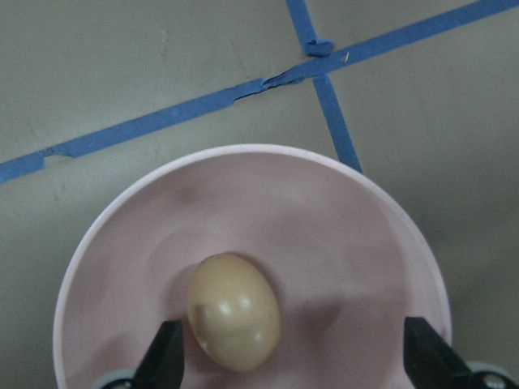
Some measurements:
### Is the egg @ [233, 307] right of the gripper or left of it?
left

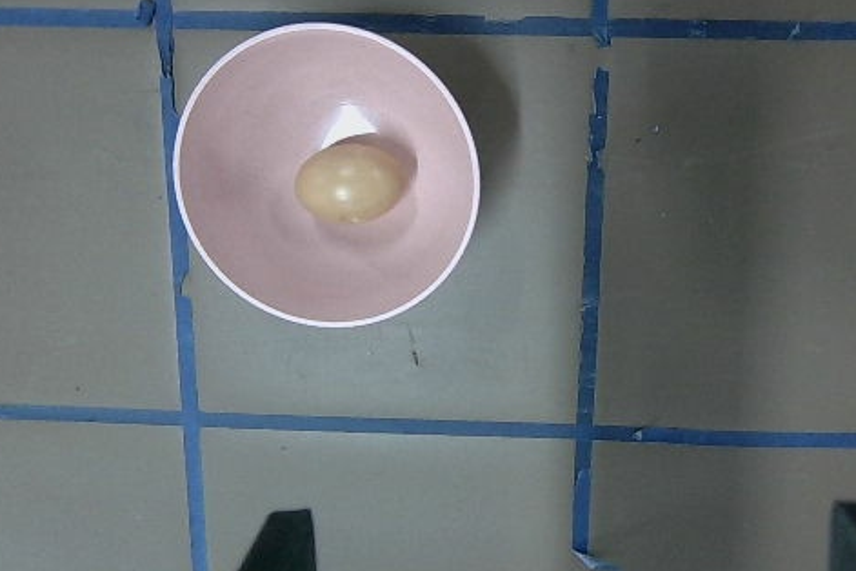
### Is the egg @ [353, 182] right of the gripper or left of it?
left

